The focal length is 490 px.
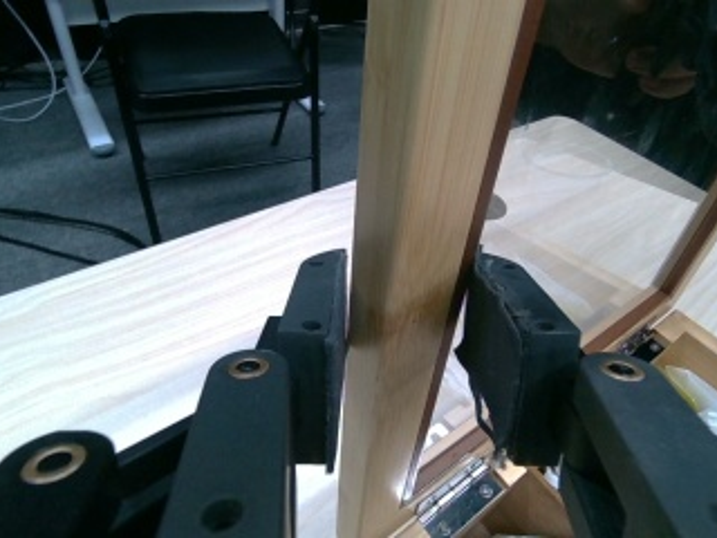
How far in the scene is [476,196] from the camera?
3.21 inches

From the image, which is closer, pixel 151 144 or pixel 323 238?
pixel 323 238

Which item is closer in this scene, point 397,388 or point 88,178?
point 397,388

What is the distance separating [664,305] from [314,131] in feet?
3.479

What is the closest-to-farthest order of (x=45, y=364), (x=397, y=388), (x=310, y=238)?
(x=397, y=388) < (x=45, y=364) < (x=310, y=238)

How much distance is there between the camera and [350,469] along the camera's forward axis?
0.142 meters

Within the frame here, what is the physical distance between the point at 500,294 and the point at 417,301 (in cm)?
1.5

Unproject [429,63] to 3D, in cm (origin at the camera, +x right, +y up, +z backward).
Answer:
(0.9, 2.7, -6.5)

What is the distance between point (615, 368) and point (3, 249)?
56.55 inches

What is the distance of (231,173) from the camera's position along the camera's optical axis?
151.7cm

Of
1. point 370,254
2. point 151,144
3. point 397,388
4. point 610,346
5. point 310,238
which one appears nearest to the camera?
point 370,254

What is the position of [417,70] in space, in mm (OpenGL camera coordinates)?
(8, 27, -65)

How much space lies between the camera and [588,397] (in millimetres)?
65

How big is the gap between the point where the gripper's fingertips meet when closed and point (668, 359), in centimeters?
23.2

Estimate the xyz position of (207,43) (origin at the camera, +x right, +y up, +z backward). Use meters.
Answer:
(-0.357, 0.533, -1.153)

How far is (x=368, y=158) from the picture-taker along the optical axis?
7.9cm

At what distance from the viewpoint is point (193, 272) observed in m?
0.357

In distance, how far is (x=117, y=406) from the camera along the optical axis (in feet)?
0.908

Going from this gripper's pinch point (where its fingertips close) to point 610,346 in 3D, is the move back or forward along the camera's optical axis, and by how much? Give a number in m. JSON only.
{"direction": "forward", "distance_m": 0.125}

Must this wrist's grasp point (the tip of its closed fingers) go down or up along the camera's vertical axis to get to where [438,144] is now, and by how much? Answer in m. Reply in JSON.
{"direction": "up", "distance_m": 0.026}

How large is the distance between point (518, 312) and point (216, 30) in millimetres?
1346

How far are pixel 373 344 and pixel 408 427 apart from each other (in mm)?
44

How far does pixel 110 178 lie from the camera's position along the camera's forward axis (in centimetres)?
142.3

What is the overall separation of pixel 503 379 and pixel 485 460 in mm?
135

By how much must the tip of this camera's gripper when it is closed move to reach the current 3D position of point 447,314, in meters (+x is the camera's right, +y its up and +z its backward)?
(0.006, -0.002, 0.015)

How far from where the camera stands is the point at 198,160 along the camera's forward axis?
5.065 ft

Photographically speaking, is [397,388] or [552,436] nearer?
[552,436]
